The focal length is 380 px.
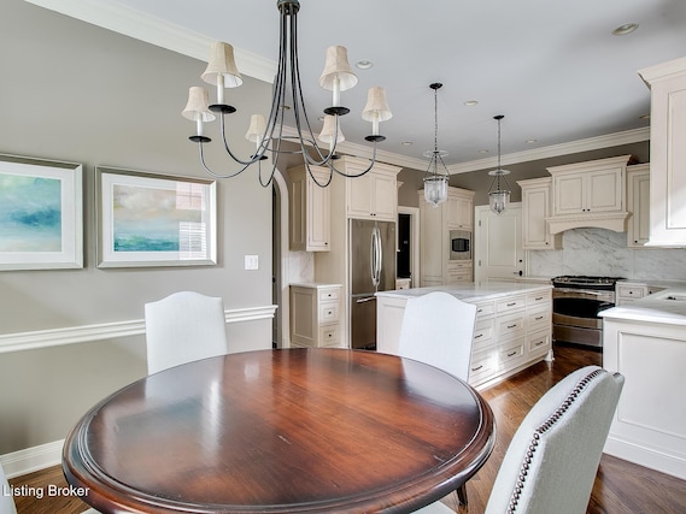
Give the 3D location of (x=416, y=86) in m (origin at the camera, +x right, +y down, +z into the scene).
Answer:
(0.67, -1.57, 3.45)

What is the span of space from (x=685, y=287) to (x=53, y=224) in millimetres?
5541

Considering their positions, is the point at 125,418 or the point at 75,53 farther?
the point at 75,53

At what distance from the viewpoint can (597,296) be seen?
471 centimetres

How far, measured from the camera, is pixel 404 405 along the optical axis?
121 cm

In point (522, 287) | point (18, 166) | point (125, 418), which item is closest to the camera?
point (125, 418)

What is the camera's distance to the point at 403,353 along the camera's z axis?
6.95 ft

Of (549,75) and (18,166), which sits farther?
(549,75)

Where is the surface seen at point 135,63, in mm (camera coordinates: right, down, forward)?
(-1336, -1249, 2414)

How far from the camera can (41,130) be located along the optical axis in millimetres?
2106

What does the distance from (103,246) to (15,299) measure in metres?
0.50

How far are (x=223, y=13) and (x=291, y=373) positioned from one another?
7.29 ft

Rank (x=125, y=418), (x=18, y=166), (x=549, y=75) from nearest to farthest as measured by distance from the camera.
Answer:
(x=125, y=418) < (x=18, y=166) < (x=549, y=75)

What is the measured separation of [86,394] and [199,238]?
1.17 m

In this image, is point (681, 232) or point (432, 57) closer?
point (681, 232)

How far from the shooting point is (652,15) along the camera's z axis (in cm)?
244

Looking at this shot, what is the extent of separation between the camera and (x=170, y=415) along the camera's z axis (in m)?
1.13

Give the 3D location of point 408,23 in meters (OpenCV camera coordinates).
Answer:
(0.43, -1.55, 2.49)

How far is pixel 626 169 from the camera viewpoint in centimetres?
464

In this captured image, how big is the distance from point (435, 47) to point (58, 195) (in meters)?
2.69

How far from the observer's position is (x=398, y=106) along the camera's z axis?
3.97 m

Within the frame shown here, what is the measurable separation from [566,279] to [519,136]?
203cm

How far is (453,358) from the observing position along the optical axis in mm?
1890
